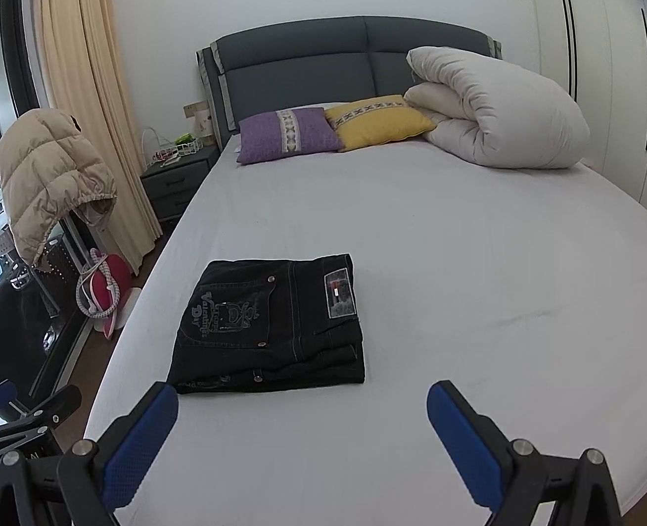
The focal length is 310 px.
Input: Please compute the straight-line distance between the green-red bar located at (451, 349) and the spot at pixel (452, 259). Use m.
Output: not in frame
Input: Give the pixel coordinates of the nightstand.
Output: (177, 181)
Input: Need the farther of the floor located at (100, 357) and the spot at pixel (232, 74) from the camera.
Output: the spot at pixel (232, 74)
Input: Identify the one closer to the camera: the rolled white duvet located at (494, 109) or the spot at pixel (217, 465).
Output: the spot at pixel (217, 465)
